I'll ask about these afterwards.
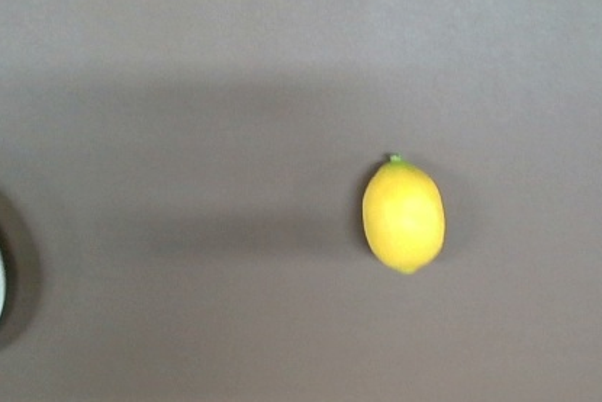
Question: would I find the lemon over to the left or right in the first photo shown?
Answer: right

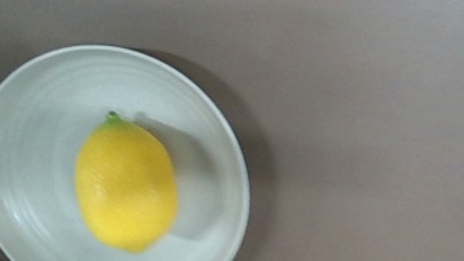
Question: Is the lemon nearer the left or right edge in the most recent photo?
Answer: left

